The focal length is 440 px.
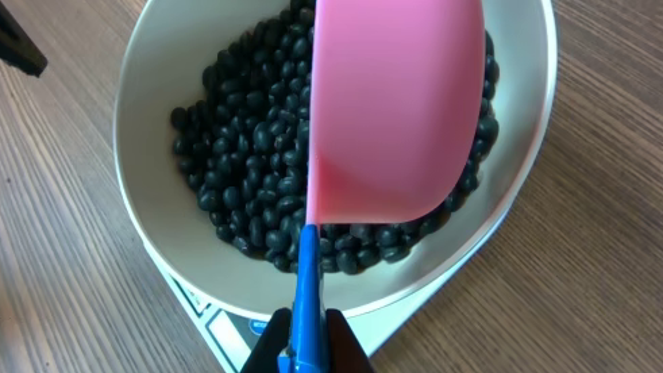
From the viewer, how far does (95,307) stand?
0.308 meters

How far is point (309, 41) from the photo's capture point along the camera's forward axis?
0.209m

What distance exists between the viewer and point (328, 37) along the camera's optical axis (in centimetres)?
9.1

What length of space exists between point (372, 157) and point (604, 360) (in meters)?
0.165

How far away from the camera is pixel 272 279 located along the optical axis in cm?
18.0

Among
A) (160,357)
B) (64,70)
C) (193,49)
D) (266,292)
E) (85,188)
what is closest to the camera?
(266,292)

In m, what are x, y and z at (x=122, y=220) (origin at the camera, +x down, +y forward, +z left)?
(0.025, 0.311, 0.152)

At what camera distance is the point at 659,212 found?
19.4 cm

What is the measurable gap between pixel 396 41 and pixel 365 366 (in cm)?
6.3

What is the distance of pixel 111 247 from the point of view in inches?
12.24

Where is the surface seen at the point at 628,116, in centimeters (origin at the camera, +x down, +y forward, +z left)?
(-3.2, 20.3, -13.5)

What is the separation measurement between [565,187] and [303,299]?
0.569 feet

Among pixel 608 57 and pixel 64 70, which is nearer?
pixel 608 57

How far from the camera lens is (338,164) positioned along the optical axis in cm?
9.6

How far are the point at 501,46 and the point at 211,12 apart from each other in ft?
0.422

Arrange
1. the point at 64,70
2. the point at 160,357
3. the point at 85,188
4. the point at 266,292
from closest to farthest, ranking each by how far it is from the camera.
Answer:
the point at 266,292 < the point at 160,357 < the point at 85,188 < the point at 64,70

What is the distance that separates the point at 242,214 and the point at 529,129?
12.0 centimetres

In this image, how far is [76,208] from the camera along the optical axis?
0.331 metres

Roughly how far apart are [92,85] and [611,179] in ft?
1.184

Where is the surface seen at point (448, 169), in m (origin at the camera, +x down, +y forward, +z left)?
(-0.004, 0.104, -0.027)

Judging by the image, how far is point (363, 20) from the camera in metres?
0.091

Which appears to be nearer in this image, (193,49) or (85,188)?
(193,49)

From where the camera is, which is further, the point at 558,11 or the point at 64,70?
the point at 64,70
